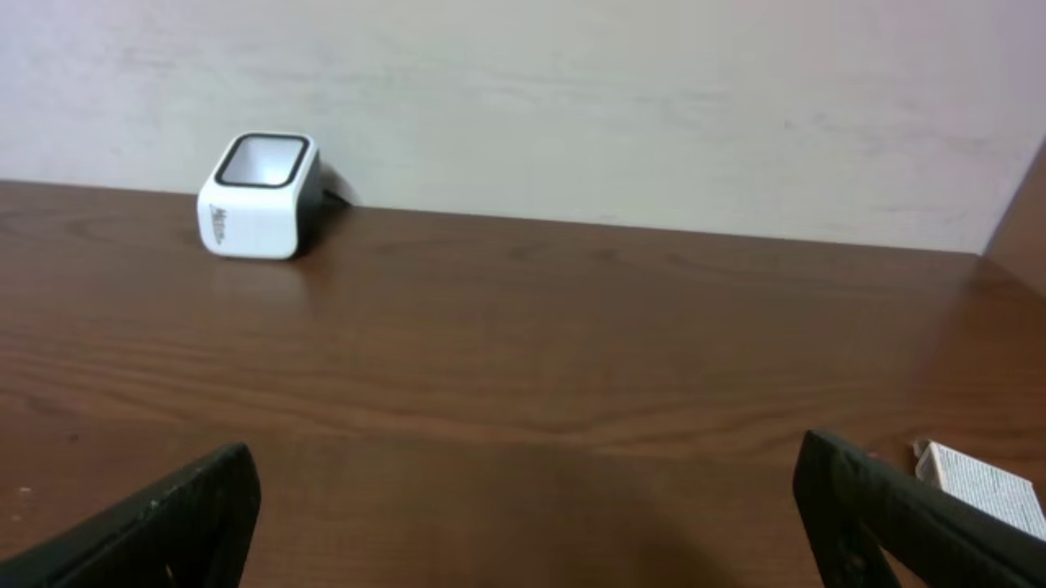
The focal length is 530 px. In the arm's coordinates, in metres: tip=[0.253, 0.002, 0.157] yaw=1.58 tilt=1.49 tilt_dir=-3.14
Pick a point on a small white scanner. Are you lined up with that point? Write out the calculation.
Small white scanner: at (259, 198)
Going straight down, the gripper lands: below the image
Offset right in the image: about -0.222 m
Offset up in the image: about 0.368 m
Image right, in the arm's axes = (cos(yaw), sin(yaw)) = (cos(1.58), sin(1.58)) = (-0.009, 1.000)
Image up, in the arm's axes = (-sin(yaw), cos(yaw)) = (-1.000, -0.009)
Move = offset right * image right + offset up * image up = -0.222 * (-0.009, 1.000) + 0.368 * (-1.000, -0.009) = (-0.366, -0.225) m
New position = tip + move = (0.253, 0.002) + (-0.366, -0.225) = (-0.113, -0.223) m
Length of the move = sqrt((-0.366)^2 + (-0.225)^2) = 0.430 m
Lined up (within 0.02 m)? 0.430 >= 0.02, so no
